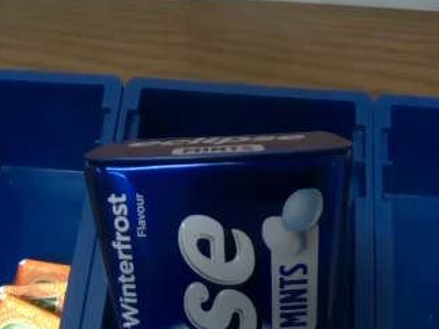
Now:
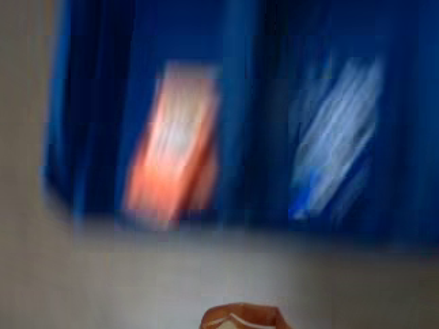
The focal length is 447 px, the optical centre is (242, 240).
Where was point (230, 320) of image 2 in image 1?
moved
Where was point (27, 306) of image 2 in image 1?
out of view
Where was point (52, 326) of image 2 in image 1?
out of view
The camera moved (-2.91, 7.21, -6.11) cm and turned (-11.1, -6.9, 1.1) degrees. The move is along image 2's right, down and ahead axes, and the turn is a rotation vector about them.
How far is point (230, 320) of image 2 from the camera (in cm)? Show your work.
Same point in image 1: it moved, so can't triangulate
Depth by eye ~ 9.0 cm
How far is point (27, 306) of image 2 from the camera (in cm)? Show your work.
Same point in image 1: out of view, so can't triangulate
Depth by eye ~ 31.3 cm
